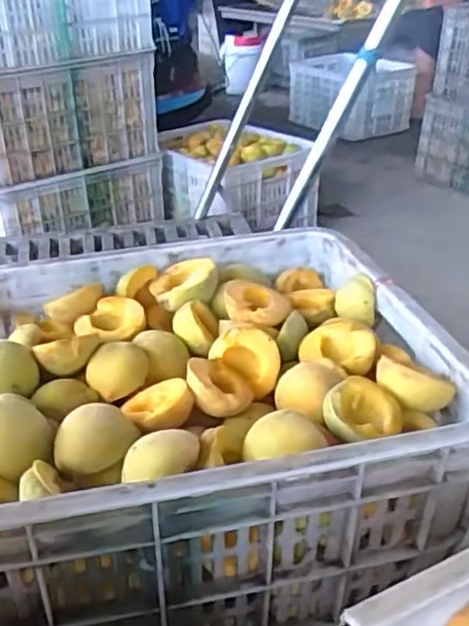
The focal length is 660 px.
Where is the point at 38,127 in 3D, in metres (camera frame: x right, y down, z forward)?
(-0.513, -0.478, 1.716)

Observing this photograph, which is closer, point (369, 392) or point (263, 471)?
point (263, 471)

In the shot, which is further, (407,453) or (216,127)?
(216,127)

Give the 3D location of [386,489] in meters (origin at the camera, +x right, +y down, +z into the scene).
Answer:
(0.107, 0.126, 0.473)

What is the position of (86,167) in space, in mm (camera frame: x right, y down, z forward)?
(-426, -411, 1887)

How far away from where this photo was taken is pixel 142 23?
175.1 cm

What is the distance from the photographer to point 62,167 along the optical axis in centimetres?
185.0

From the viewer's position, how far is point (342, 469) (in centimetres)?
44.9

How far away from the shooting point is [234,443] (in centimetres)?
48.7

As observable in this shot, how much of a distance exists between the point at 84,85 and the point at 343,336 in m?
1.376

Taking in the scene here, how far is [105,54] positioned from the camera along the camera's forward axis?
1742 millimetres

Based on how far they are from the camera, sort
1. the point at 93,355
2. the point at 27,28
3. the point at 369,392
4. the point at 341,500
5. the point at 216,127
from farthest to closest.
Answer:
the point at 216,127 → the point at 27,28 → the point at 93,355 → the point at 369,392 → the point at 341,500

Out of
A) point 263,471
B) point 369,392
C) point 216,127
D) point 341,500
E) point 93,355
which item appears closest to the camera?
point 263,471

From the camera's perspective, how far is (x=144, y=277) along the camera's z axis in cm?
69.0

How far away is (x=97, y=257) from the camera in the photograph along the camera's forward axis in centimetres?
70.0

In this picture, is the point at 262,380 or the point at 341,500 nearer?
the point at 341,500

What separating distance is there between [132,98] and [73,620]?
162.4 centimetres

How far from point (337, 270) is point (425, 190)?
192.3 centimetres

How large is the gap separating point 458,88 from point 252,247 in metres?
1.891

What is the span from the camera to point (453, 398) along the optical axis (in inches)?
20.91

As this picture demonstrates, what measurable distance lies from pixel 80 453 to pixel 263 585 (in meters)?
0.169

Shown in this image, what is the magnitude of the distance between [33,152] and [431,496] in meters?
1.522

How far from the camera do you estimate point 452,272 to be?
2.194 m
